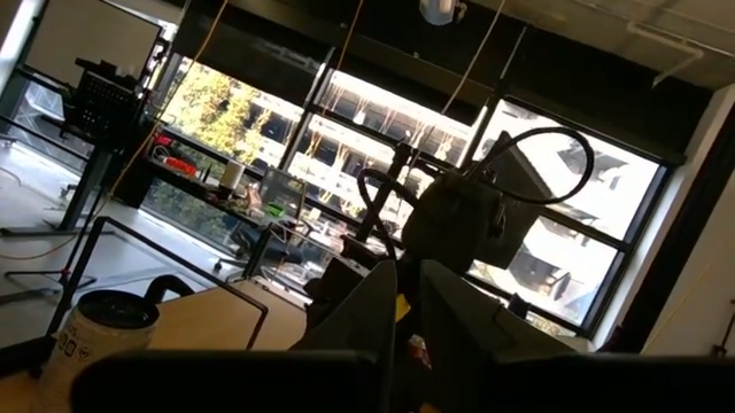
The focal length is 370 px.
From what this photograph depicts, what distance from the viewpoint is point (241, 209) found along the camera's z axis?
230.5 centimetres

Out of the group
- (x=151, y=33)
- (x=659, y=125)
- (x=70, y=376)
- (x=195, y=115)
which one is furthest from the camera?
(x=195, y=115)

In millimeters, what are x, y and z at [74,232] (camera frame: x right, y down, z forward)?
(-2240, 166, 2774)

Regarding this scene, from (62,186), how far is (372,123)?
294.9 cm

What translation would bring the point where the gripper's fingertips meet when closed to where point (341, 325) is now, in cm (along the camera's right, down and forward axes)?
(-1.5, 0.2, -4.3)

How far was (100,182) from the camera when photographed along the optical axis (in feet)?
8.989

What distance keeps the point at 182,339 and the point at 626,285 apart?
327.2cm

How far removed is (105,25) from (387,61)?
92.23 inches

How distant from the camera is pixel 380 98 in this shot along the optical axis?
318.8 centimetres

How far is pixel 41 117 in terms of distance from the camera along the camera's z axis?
3.539 m

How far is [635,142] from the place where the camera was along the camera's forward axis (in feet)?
9.123

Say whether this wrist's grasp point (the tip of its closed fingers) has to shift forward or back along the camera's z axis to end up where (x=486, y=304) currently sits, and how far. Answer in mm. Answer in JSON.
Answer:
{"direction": "back", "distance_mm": 34}

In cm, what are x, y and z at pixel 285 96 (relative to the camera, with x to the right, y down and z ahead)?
(-76.2, -101.2, 330.9)

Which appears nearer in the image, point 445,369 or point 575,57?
point 445,369

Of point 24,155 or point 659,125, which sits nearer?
point 659,125

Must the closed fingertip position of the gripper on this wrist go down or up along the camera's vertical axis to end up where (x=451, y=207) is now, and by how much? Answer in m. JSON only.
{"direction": "up", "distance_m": 0.022}

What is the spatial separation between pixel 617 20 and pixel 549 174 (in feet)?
3.747

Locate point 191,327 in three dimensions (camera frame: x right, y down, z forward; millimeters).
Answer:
(-247, 161, 507)

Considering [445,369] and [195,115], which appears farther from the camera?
[195,115]

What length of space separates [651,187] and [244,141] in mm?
3418

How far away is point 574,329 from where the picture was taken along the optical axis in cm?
302.3

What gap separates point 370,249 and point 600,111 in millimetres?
2478

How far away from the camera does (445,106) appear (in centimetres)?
309.3

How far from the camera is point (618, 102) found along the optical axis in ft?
9.150

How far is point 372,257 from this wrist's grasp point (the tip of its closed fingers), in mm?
1154

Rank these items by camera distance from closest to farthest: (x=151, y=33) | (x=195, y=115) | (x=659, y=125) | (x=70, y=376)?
(x=70, y=376), (x=659, y=125), (x=151, y=33), (x=195, y=115)

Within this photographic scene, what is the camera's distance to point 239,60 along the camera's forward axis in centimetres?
335.1
